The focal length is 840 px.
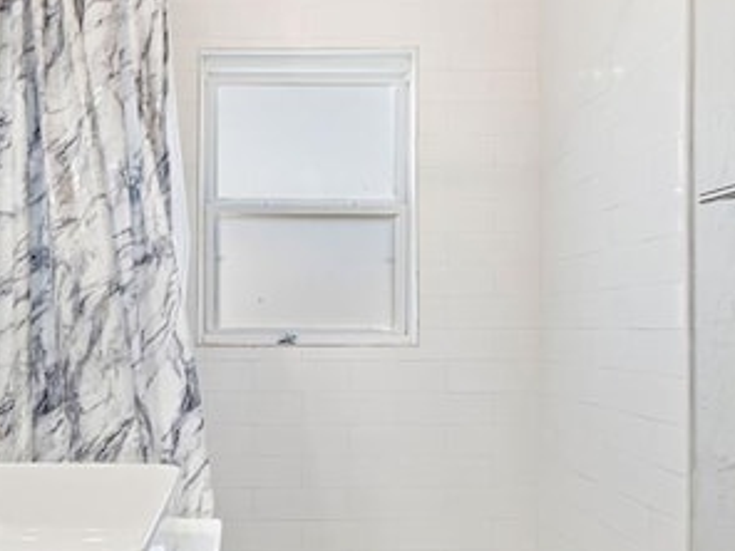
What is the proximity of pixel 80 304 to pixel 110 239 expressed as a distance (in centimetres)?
15

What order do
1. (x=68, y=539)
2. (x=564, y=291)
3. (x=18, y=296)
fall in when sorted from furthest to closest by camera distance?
(x=564, y=291)
(x=18, y=296)
(x=68, y=539)

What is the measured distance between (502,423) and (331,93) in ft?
3.89

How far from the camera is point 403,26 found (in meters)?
2.68

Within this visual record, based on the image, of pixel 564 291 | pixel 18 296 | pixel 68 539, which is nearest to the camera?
pixel 68 539

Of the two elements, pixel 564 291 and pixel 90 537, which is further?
pixel 564 291

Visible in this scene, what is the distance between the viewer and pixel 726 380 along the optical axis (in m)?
1.65

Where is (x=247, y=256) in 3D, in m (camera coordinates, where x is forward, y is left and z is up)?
(2.68, 0.39, 0.06)

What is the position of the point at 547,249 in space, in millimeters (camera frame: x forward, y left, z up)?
(2611, -529, 74)

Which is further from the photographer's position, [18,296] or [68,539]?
[18,296]

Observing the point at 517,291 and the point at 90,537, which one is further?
the point at 517,291

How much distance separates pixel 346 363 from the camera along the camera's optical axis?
8.53 feet

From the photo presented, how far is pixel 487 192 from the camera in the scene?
2.68 meters

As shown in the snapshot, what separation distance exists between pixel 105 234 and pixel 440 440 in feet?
4.40

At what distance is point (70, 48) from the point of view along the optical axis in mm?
1747

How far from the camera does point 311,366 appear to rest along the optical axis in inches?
102

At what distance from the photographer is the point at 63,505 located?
53.0 inches

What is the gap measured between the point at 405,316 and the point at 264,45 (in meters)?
0.95

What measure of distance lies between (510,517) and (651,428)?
0.83 m

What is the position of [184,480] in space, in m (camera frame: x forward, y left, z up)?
(1.67, 0.38, -0.42)

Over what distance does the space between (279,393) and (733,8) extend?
155 cm

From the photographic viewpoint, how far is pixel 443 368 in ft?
8.64

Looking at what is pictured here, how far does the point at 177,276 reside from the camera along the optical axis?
1744 millimetres
